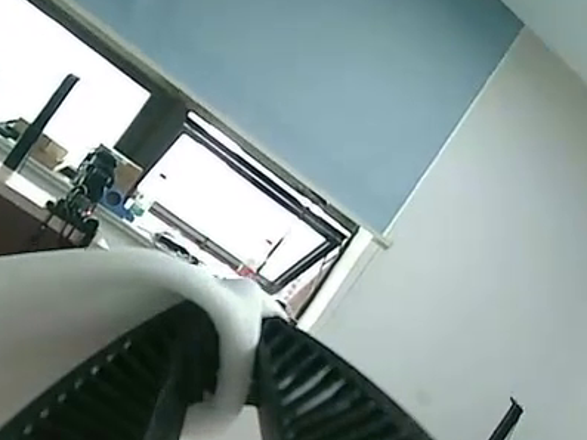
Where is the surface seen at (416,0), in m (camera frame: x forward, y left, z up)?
(2.537, -0.461, 0.828)

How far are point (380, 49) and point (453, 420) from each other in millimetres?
1572

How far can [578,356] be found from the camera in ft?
9.821

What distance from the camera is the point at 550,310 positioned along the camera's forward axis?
2948mm

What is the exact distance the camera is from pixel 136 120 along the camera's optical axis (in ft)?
7.931

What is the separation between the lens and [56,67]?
2.322m

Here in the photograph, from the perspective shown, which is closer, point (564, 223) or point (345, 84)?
point (345, 84)

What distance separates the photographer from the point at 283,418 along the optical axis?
0.099 m

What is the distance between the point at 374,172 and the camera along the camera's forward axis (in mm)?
2573

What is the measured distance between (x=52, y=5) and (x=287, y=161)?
97.3 cm

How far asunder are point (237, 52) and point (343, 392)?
2356mm

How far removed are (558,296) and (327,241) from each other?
1.071 metres

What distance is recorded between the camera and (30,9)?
2.277 meters

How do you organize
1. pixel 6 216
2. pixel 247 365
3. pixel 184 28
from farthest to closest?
pixel 184 28, pixel 6 216, pixel 247 365

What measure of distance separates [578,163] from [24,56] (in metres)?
2.266

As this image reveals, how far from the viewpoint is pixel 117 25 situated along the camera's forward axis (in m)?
2.251

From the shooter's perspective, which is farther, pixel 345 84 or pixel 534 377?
pixel 534 377

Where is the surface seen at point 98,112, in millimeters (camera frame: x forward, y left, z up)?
(2380, 704, 387)

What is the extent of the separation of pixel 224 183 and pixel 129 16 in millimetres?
697

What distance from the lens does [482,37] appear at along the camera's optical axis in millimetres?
2637

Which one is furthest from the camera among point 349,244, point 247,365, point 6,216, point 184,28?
point 349,244

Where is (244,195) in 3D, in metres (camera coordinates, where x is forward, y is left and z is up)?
(2.590, 0.191, 0.095)
